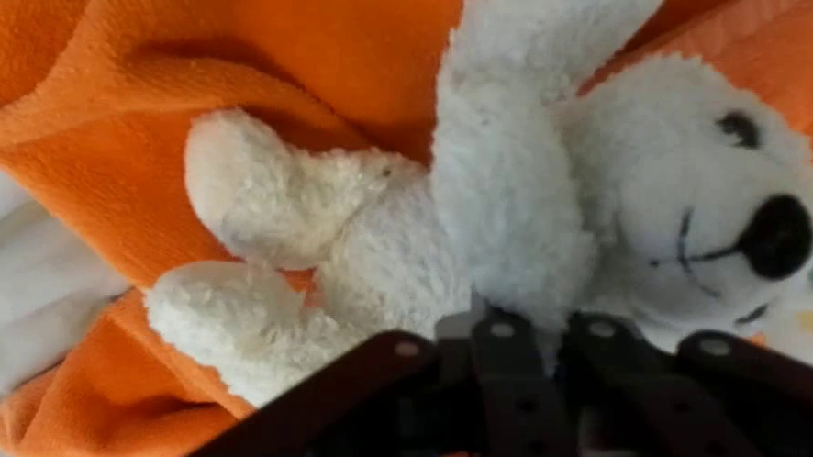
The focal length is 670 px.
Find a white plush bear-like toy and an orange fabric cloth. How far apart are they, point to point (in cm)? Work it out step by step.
White plush bear-like toy: pixel (618, 199), depth ≈ 16.3 cm
Orange fabric cloth: pixel (149, 8), depth ≈ 18.8 cm
Difference across the image ≈ 13.4 cm
Depth difference = 18.8 − 16.3 = 2.5 cm
Straight-line distance = √(difference across the image² + depth difference²) = √(13.4² + 2.5²) = 13.6 cm
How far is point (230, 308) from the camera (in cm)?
18.7
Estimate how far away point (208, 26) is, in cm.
21.2
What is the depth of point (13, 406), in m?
0.312
